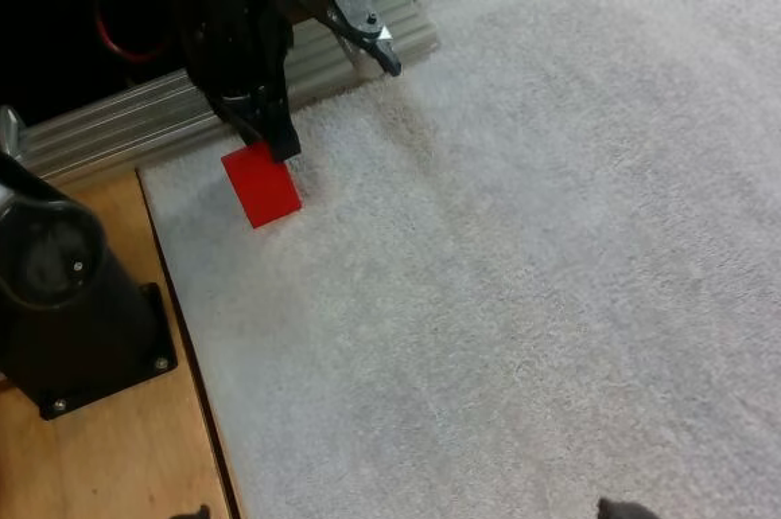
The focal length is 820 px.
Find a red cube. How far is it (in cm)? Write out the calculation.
Position in the image: (263, 186)
Endpoints: (247, 147), (278, 219)
Apparent size = sqrt((278 - 247)^2 + (219 - 147)^2) = 78 px
Actual size: about 5.6 cm
Distance from the camera = focal length * actual size / apparent size = 820 * 5.6 / 78 = 58.9 cm
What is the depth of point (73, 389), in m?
0.52
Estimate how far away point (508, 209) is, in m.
0.55
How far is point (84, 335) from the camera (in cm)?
48.2
